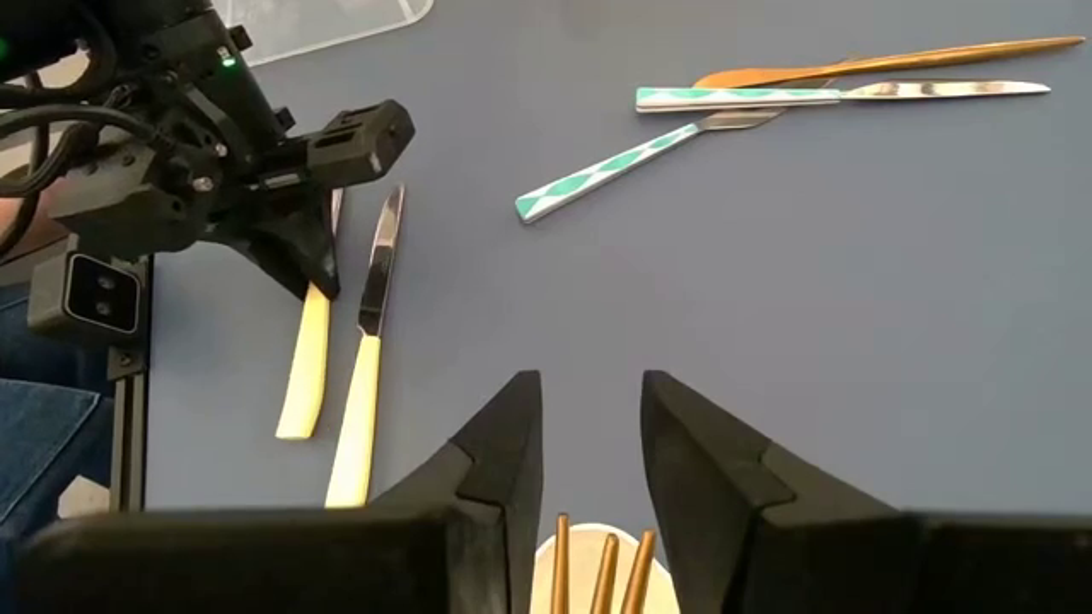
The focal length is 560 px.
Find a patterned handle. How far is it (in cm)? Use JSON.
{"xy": [558, 193], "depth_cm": 33.4}
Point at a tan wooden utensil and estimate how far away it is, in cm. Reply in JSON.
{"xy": [744, 77], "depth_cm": 34.7}
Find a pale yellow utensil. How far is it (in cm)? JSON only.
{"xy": [304, 393], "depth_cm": 31.3}
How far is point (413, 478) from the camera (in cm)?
6.5
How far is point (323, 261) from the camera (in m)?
0.32
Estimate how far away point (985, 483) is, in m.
0.25
